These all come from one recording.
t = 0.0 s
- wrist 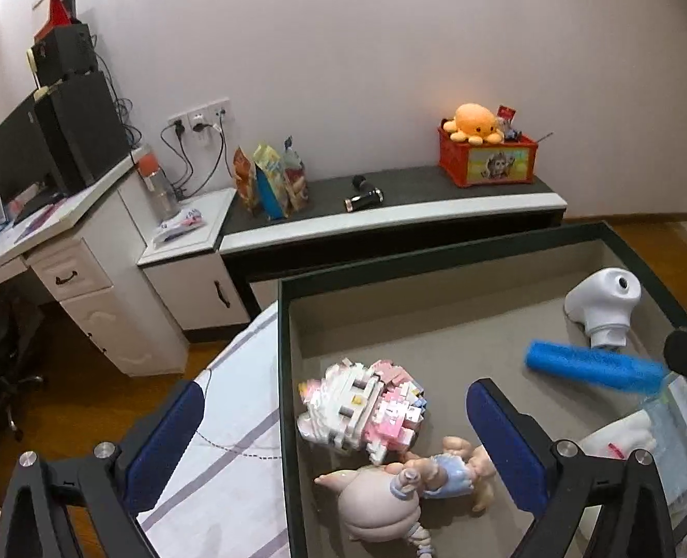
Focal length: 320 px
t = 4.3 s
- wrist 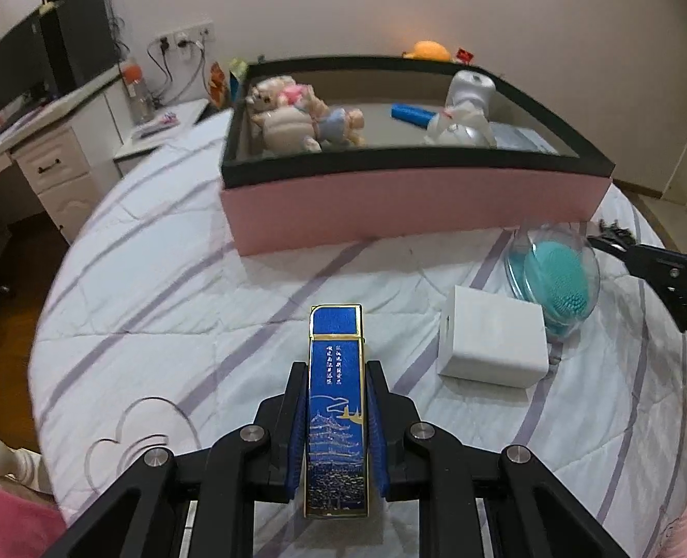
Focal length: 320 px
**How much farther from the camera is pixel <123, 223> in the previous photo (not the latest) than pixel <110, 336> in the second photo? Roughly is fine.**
699 mm

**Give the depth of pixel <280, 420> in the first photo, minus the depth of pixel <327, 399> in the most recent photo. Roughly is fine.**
31 mm

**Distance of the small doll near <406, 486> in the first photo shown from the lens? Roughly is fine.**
Approx. 111 mm

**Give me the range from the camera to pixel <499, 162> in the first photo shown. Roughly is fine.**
Approx. 956 mm

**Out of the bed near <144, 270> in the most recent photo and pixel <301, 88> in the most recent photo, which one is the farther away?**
Pixel <301, 88> in the most recent photo

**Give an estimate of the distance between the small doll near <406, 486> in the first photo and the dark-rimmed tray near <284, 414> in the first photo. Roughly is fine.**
Approx. 65 mm

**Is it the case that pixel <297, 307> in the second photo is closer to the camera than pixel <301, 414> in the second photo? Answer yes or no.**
No

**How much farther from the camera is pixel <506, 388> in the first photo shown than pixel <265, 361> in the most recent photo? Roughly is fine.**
43 mm

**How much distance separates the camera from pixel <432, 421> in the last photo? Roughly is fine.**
Approx. 120 mm

